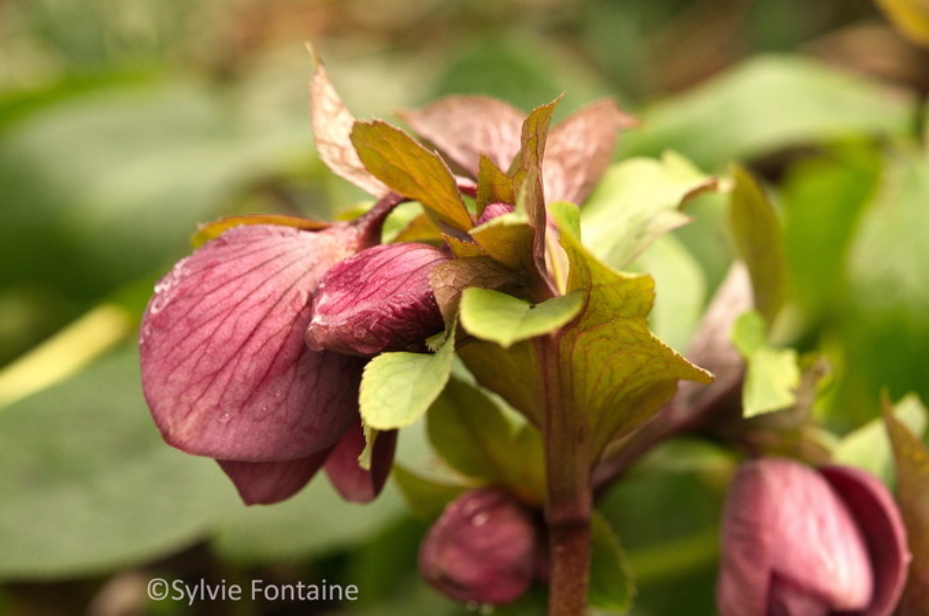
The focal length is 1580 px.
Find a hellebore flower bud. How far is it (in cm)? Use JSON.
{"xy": [377, 301], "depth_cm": 19.7}
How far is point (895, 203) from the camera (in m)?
0.32
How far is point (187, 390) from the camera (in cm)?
20.1
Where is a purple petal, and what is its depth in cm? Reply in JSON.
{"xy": [247, 348], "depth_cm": 20.4}
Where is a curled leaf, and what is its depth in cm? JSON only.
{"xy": [337, 133], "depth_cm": 22.5}
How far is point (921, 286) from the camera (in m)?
0.31
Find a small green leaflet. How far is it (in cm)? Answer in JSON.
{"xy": [514, 315], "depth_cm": 19.3}
